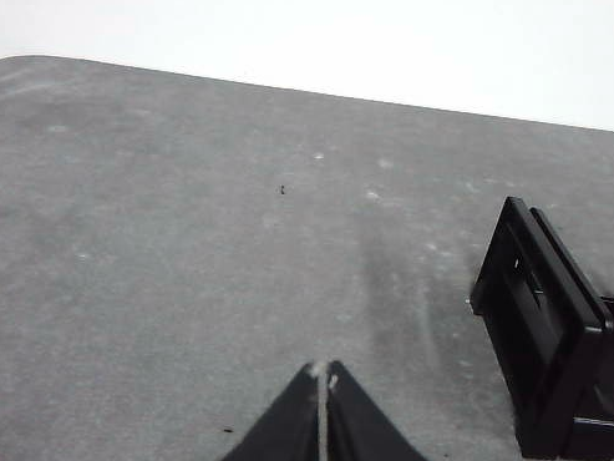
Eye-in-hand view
1. depth from camera for the spot at (x=314, y=207)
Report lengths in cm. No need to be exact.
45cm
2. Quick one: depth of the spot at (x=36, y=299) in cm? No need to be exact.
32cm
3. Now find how far the spot at (x=209, y=413) is from the spot at (x=571, y=394). Report lengths in cm. No need to be exact.
16cm
4. what is distance of the spot at (x=127, y=158) to the camera
Report lengths in cm. No need to be exact.
49cm
5. Who is nearer to the camera, the spot at (x=468, y=323) or the spot at (x=107, y=429)?
the spot at (x=107, y=429)
